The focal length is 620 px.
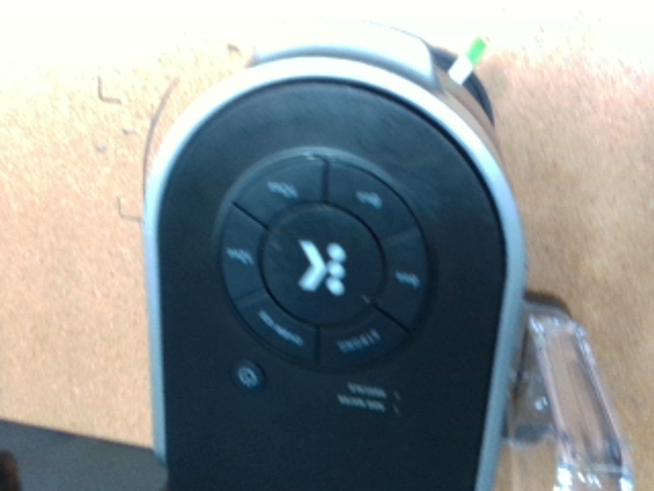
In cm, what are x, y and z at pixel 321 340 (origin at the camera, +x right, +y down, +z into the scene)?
(-0.5, 3.1, 19.9)

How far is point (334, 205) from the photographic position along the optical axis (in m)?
0.185

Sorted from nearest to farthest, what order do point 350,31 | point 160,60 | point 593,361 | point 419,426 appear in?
point 350,31 → point 419,426 → point 593,361 → point 160,60

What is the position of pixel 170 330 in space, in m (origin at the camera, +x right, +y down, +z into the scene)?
(-0.056, 0.029, 0.210)

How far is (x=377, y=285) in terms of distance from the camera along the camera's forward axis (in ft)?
0.621

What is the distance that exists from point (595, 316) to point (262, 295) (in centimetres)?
37.3

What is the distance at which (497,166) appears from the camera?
0.570ft

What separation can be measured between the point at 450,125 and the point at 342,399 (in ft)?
0.310

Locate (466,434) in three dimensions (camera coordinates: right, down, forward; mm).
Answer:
(41, 61, 200)

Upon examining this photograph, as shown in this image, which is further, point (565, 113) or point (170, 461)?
point (565, 113)

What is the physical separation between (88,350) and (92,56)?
27.4 cm

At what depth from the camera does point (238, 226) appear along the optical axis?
0.631 ft

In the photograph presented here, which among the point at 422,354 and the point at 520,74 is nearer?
the point at 422,354

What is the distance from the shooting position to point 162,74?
50.4 cm

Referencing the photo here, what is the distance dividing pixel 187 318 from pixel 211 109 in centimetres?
6.9

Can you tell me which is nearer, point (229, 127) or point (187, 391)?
point (229, 127)

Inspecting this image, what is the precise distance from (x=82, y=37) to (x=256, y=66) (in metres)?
0.393

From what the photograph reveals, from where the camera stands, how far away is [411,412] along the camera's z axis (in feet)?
0.660

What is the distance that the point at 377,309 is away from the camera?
0.629 ft

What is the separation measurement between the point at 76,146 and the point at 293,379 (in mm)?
414

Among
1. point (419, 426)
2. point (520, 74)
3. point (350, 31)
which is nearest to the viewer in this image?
point (350, 31)

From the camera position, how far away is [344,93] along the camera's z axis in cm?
17.4

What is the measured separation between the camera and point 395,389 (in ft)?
0.656
